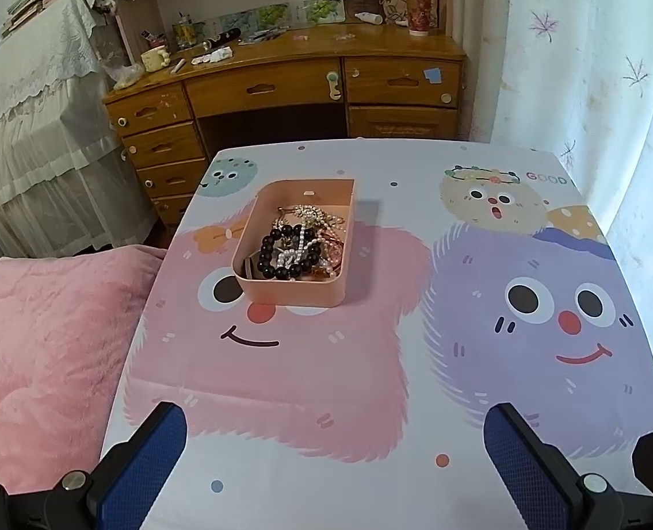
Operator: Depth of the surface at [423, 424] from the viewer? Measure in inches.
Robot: 11.8in.
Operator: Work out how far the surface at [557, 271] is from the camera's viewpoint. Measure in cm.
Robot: 39.7cm.
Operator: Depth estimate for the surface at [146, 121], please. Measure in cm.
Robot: 106.4cm.
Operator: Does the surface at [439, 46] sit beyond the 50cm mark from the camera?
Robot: Yes.
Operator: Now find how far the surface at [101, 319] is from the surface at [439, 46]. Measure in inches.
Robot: 44.4in.
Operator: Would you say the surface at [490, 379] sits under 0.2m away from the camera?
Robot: No.
